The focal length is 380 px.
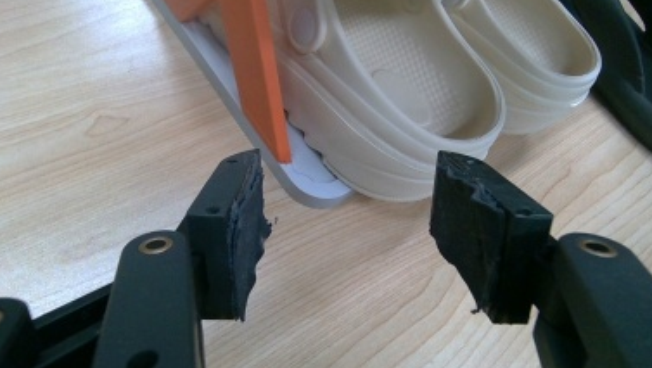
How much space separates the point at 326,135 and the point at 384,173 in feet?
0.115

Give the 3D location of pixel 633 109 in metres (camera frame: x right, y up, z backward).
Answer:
(0.257, 0.063, -0.321)

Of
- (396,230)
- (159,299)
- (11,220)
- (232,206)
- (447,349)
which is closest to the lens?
(159,299)

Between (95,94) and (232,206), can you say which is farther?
(95,94)

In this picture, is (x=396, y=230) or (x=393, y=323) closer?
(x=393, y=323)

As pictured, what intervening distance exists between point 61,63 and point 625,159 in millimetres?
400

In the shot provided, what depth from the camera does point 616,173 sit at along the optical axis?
29.5 centimetres

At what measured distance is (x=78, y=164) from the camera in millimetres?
172

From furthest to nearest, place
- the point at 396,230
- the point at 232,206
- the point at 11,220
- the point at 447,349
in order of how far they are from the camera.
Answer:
the point at 396,230 > the point at 447,349 > the point at 11,220 > the point at 232,206

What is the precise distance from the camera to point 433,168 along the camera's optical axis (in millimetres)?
168

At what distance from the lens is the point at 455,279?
0.683ft

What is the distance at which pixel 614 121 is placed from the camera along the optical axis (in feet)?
1.076

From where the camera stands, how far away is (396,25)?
0.704 ft

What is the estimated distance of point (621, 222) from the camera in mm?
271

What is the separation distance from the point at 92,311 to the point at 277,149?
0.421 ft

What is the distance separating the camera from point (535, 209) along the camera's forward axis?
0.076 m

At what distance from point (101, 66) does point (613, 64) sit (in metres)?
0.404

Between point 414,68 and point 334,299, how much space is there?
129 mm

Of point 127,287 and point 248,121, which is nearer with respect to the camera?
point 127,287

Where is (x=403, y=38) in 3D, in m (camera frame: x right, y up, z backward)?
(0.044, 0.082, -0.212)

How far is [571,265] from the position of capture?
0.066 metres

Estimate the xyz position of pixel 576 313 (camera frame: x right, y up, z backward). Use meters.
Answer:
(0.040, -0.021, -0.062)

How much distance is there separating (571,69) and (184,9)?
0.234 meters
